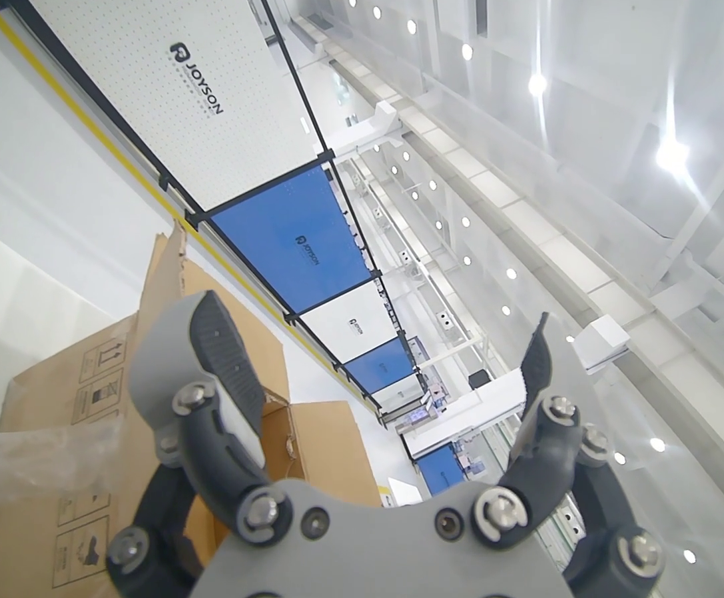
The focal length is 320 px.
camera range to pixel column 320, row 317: 3.78 meters
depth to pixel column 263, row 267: 3.06 meters
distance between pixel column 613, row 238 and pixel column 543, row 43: 3.01 meters
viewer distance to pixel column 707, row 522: 3.92 meters
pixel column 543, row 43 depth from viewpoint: 4.03 meters
